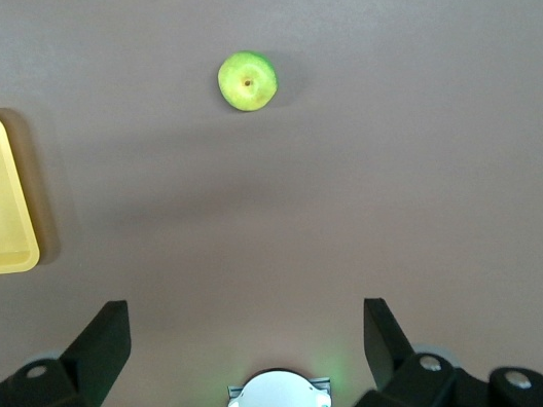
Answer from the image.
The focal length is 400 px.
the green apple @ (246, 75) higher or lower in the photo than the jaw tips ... higher
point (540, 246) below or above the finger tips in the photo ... above
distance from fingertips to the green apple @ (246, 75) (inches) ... 15.7
